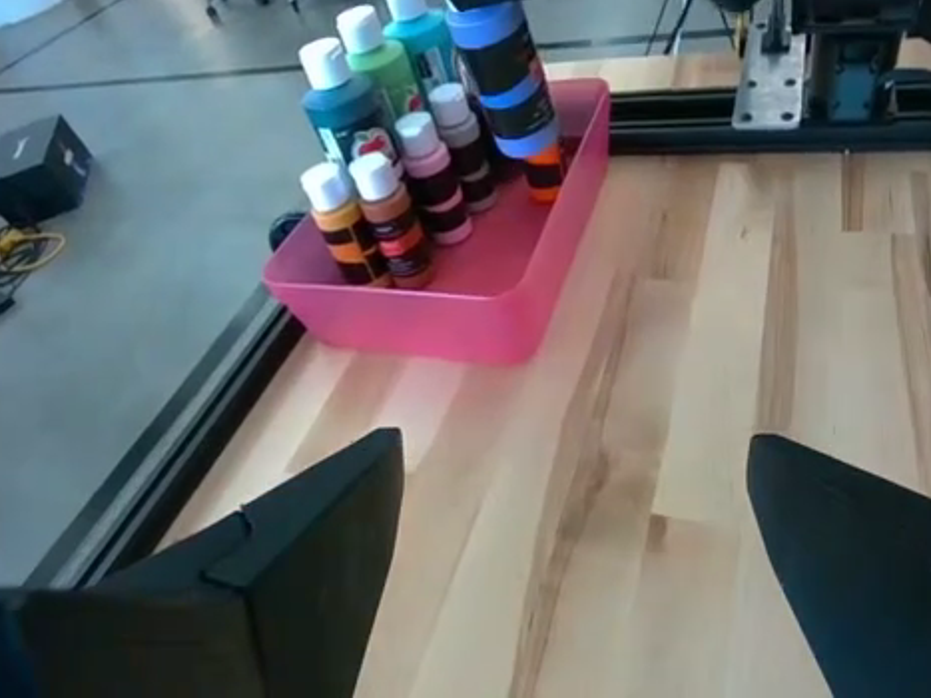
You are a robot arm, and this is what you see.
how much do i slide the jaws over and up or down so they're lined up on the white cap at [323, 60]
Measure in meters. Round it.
It needs 0.13 meters to the left and 0.09 meters up.
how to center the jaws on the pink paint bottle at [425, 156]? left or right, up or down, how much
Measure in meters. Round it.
The move is 0.08 meters to the left and 0.02 meters up.
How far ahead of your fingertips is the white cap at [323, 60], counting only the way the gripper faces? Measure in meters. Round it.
0.34 meters.
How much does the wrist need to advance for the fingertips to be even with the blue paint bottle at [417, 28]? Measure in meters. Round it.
It's 0.42 meters.
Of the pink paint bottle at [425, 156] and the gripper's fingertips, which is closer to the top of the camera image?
The pink paint bottle at [425, 156] is closer to the top edge than the gripper's fingertips.
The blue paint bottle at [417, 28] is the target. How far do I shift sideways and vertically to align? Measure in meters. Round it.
Jog 0.08 meters to the left and 0.11 meters up.
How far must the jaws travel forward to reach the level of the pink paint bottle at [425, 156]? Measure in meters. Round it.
The pink paint bottle at [425, 156]: 0.38 meters.
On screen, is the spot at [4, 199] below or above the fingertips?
In the image, the spot at [4, 199] is above the fingertips.
